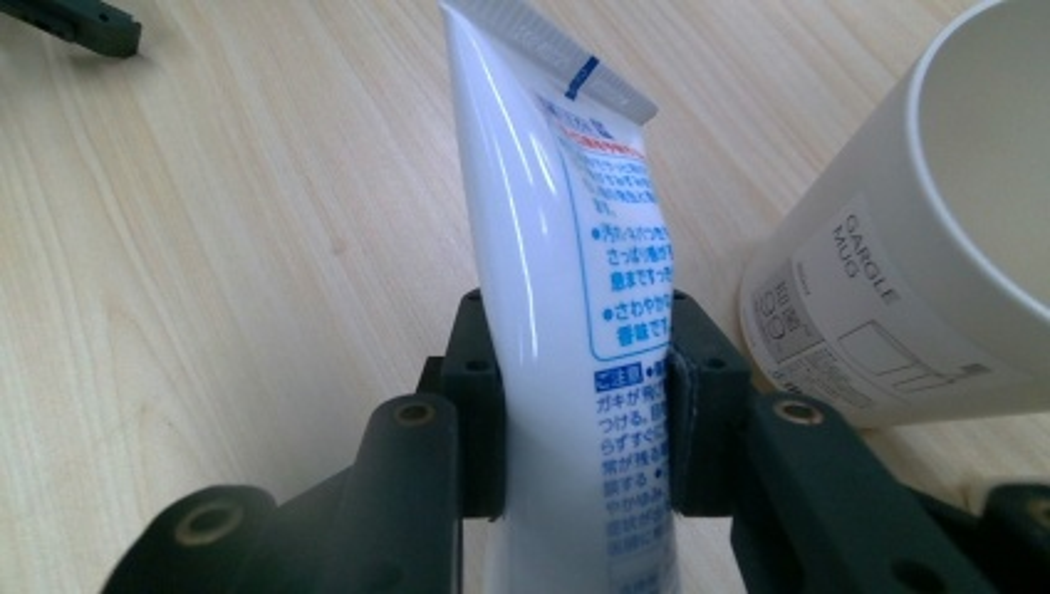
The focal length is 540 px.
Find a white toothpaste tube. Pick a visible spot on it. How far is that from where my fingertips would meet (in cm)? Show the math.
Where the fingertips would meet: pixel (566, 327), depth ≈ 11.2 cm
White toothpaste tube: pixel (558, 248), depth ≈ 7.8 cm
Ahead = object depth − fingertip depth = 7.8 − 11.2 = -3.4 cm
Right of the fingertips ≈ -0.4 cm
Down from the fingertips ≈ -1.3 cm
Distance = √(ahead² + right² + down²) = √((-3.4)² + (-0.4)² + (-1.3)²) = 3.7 cm
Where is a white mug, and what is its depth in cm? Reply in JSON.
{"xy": [905, 248], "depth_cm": 9.3}
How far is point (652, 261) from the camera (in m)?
0.085
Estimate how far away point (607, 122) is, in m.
0.098
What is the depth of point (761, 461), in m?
0.068
